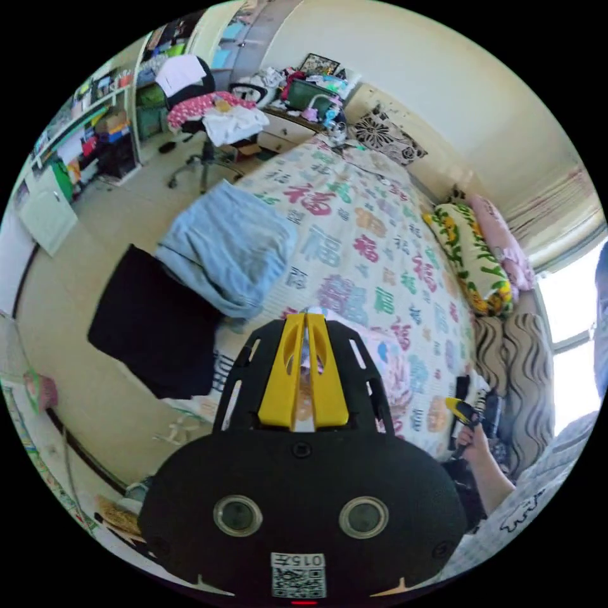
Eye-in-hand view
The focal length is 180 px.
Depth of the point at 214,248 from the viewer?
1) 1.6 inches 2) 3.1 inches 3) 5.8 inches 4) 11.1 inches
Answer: 4
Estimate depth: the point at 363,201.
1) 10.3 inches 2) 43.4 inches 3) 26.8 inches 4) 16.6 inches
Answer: 3
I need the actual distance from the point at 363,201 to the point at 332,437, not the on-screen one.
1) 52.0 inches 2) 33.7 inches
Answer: 2
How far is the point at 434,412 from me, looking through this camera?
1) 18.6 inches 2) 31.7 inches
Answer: 1
